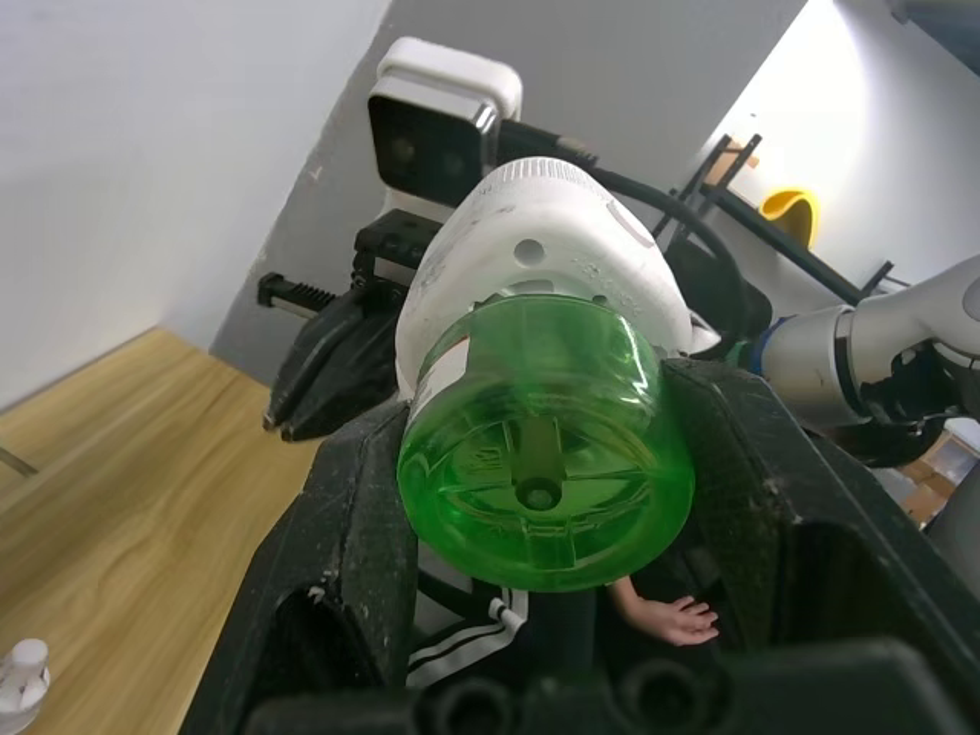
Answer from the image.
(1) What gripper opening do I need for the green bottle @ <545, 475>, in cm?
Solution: ~4.0 cm.
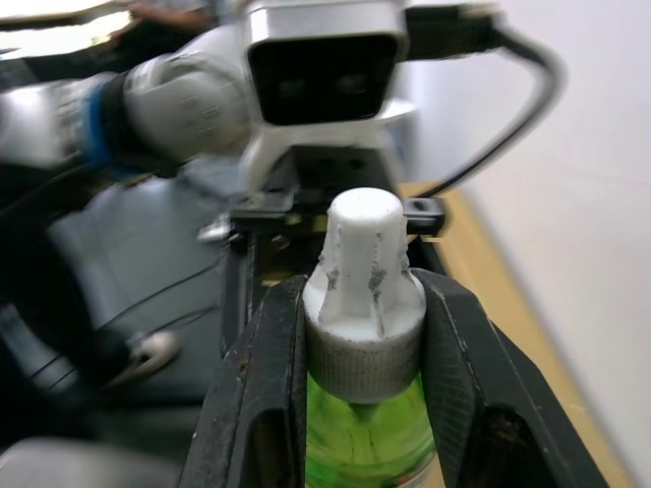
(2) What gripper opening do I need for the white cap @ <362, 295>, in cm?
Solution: ~2.5 cm.
